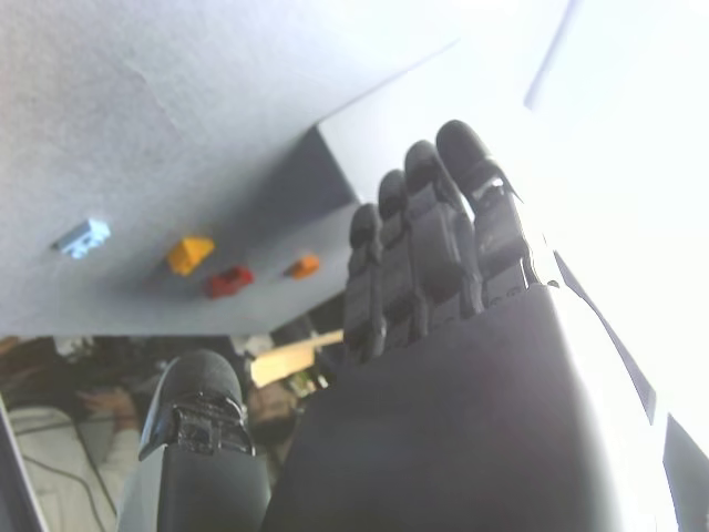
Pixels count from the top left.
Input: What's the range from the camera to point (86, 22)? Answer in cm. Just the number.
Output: 15.3
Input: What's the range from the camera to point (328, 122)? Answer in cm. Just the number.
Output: 28.9
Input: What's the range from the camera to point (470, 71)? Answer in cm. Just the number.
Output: 28.5
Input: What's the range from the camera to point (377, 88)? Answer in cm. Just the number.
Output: 28.9
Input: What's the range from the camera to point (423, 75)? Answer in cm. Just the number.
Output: 28.7
